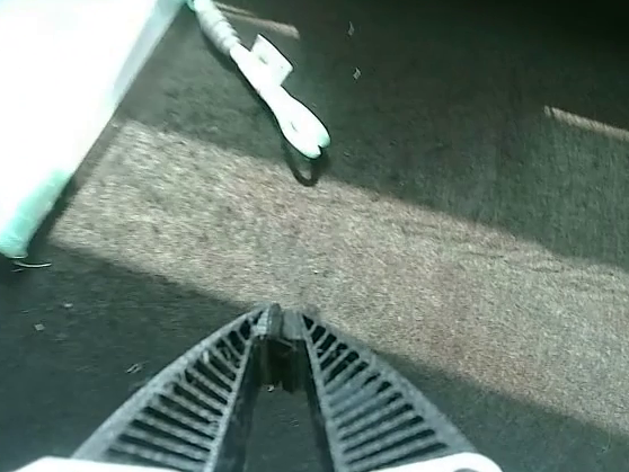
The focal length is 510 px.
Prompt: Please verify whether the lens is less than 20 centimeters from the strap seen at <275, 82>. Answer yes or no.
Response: No.

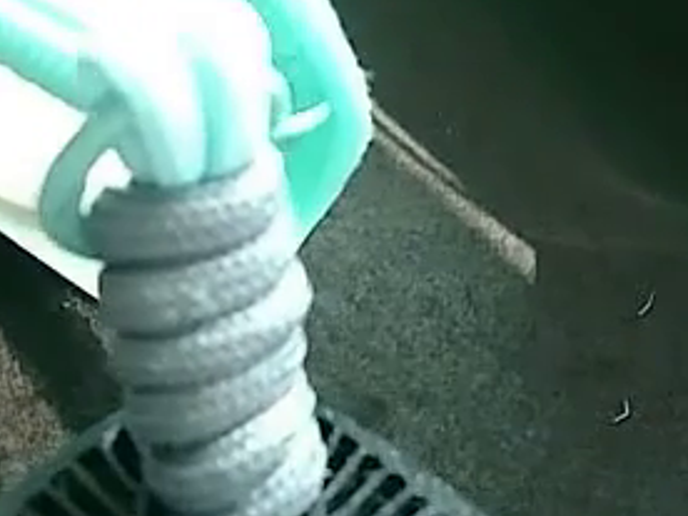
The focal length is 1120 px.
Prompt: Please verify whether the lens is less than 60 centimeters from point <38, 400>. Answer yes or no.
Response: Yes.

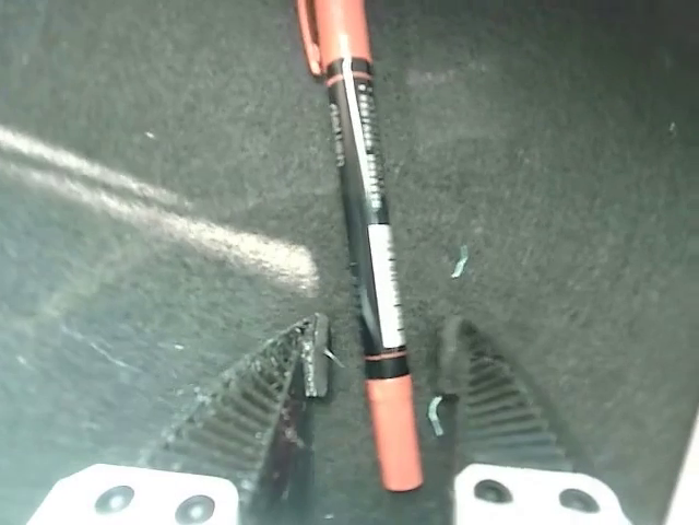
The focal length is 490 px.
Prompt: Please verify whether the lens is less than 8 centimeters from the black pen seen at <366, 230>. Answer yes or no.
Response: No.

